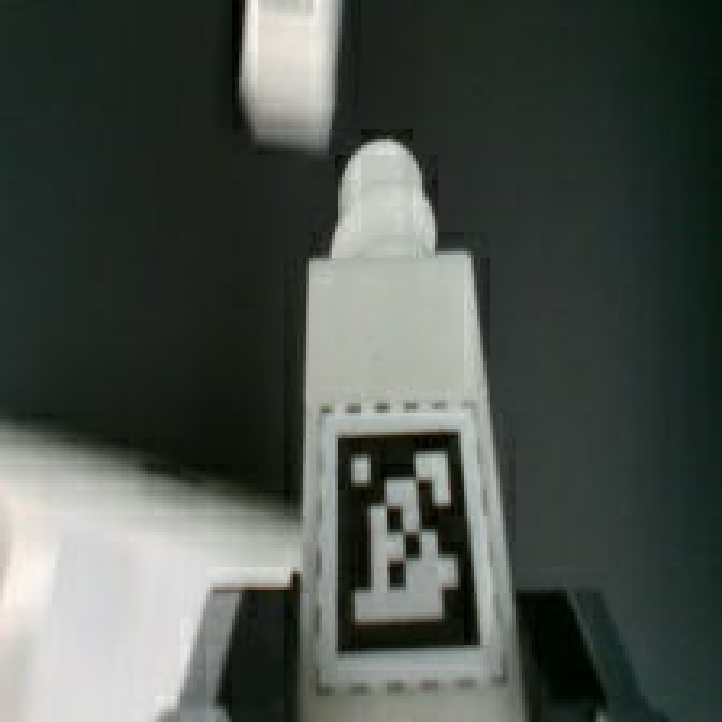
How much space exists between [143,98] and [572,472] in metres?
0.198

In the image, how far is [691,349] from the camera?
212mm

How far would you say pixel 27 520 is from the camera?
0.199 m

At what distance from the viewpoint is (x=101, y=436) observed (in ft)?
0.665

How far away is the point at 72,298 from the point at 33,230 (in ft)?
0.077

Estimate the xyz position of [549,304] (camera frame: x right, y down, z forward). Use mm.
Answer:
(76, -12, 212)

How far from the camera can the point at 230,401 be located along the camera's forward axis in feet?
0.674

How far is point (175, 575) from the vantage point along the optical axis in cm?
19.9

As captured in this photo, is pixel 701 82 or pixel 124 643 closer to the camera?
pixel 124 643

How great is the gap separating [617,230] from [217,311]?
0.551ft

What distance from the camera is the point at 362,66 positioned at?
219 millimetres

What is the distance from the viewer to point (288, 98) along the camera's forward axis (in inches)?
7.65

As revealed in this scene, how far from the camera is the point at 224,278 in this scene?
0.688 feet

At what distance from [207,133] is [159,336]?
0.170 feet

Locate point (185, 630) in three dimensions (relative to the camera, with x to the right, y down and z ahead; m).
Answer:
(-0.070, 0.060, 0.197)

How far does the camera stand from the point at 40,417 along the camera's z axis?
0.203 m

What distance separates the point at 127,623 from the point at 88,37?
138 millimetres

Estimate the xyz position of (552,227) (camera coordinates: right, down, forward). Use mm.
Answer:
(79, -30, 215)

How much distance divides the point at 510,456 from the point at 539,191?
0.212ft
